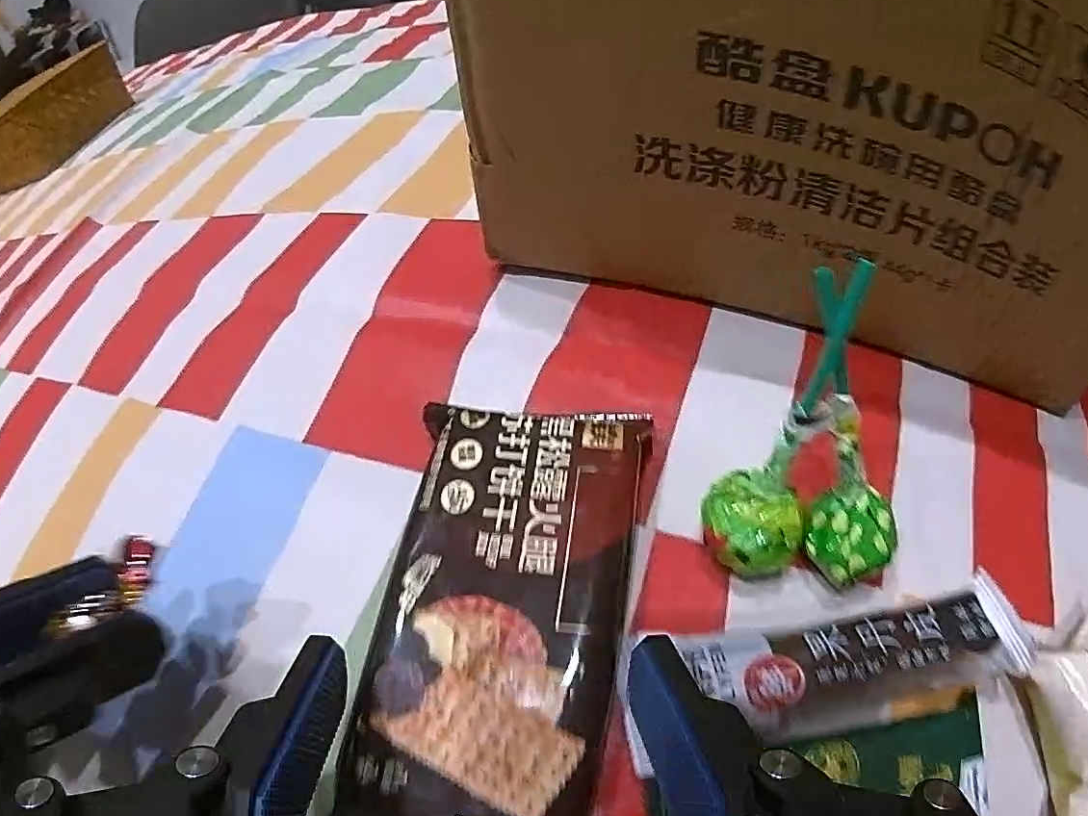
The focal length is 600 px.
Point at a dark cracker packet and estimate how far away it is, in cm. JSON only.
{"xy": [498, 652], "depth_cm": 12.1}
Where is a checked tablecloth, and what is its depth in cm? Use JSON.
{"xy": [170, 287], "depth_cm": 23.6}
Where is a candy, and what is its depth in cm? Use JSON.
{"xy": [132, 571], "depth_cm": 11.6}
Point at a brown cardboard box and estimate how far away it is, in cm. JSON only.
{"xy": [816, 114], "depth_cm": 10.9}
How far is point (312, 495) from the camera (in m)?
0.17
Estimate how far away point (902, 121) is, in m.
0.10
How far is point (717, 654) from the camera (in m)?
0.12
